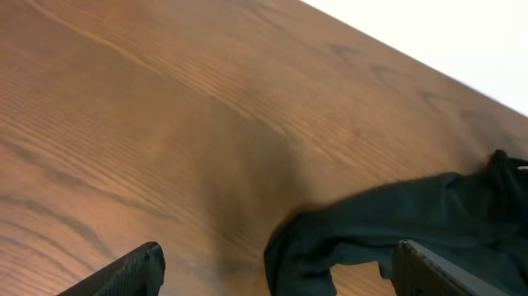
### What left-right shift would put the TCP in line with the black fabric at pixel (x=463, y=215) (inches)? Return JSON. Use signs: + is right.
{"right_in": 10.8}

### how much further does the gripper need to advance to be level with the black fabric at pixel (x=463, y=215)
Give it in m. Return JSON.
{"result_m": 0.264}

